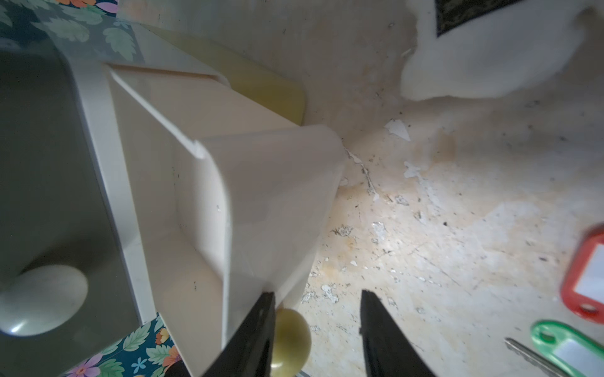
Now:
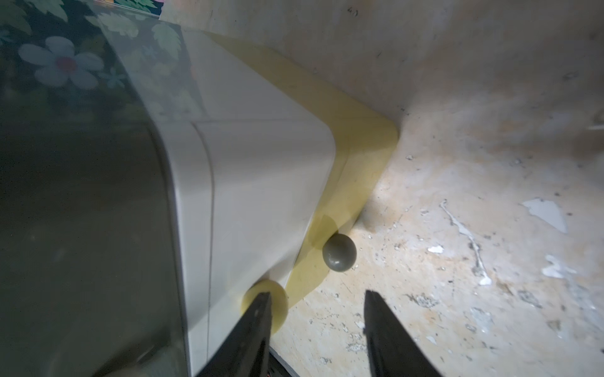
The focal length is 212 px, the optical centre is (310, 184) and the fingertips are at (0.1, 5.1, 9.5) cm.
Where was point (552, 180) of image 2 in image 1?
[396, 103]
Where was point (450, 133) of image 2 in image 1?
[336, 84]
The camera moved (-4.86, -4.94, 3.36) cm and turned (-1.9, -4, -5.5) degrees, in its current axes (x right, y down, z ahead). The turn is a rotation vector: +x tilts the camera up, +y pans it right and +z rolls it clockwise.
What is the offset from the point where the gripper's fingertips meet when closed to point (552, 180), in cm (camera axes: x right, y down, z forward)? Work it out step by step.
Same point in image 1: (396, 103)
Lens distortion: small
With the camera's turn undone = (396, 103) rotated by (1.9, 4, 5.5) degrees = (423, 102)
Disparity in x = 423 - 552 = -129 px
Pixels from centre = 423 - 310 = 113 px
Depth = (focal length * move right - pixels from centre * move ahead) / disparity = (212 * (-4.86) - 113 * 3.36) / (-129) = (-1030.32 - 379.68) / (-129) = -1410 / (-129) = 10.9 cm
Right of the camera = (x - centre x) * depth / focal length = (552 - 310) * 10.9 / 212 = 12.4 cm
Down from the camera = (y - centre y) * depth / focal length = (180 - 184) * 10.9 / 212 = -0.2 cm
From the fingertips = (right, down, depth) - fingertips = (12.4, -0.2, 10.9) - (0.1, 5.1, 9.5) = (12.3, -5.3, 1.4) cm
Between the fingers? no
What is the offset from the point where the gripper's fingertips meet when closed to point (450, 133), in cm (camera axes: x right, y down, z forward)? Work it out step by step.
Same point in image 1: (336, 84)
Lens distortion: small
With the camera's turn undone = (336, 84) rotated by (1.9, 4, 5.5) degrees = (362, 78)
Disparity in x = 362 - 450 = -88 px
Pixels from centre = 362 - 310 = 52 px
Depth = (focal length * move right - pixels from centre * move ahead) / disparity = (212 * (-4.86) - 52 * 3.36) / (-88) = (-1030.32 - 174.72) / (-88) = -1205.04 / (-88) = 13.7 cm
Right of the camera ~ 9.0 cm
Down from the camera ~ -3.0 cm
From the fingertips = (right, down, depth) - fingertips = (9.0, -3.0, 13.7) - (0.1, 5.1, 9.5) = (8.9, -8.1, 4.2) cm
Between the fingers? no
